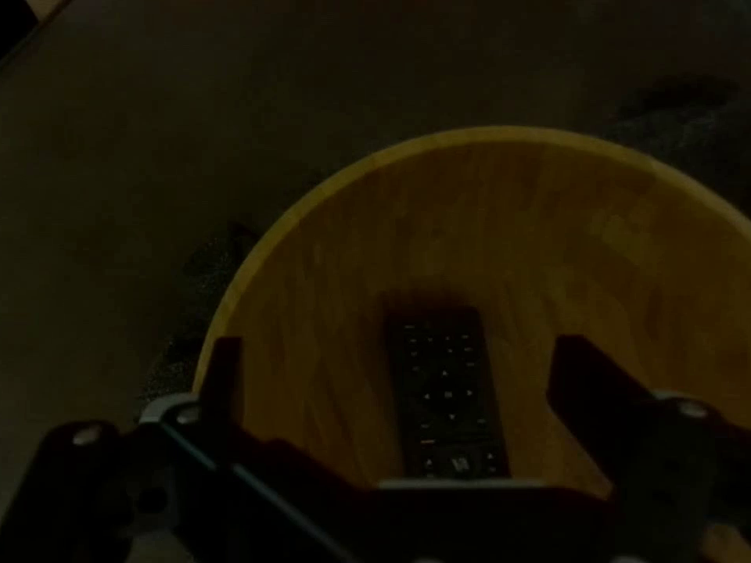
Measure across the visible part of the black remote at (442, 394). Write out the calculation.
True size ≈ 5.7 cm
Endpoints: (393, 402), (493, 387)
Apparent size = √((493 − 393)² + (402 − 387)²) = 101 px
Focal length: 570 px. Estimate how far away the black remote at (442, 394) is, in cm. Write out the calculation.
Depth = focal length × true size / apparent size = 570 × 5.7 / 101 = 32.2 cm
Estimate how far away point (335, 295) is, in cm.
31.6
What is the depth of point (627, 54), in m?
0.49
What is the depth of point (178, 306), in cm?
43.7
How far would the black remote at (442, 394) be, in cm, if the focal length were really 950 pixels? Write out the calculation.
Depth = focal length × true size / apparent size = 950 × 5.7 / 101 = 53.6 cm
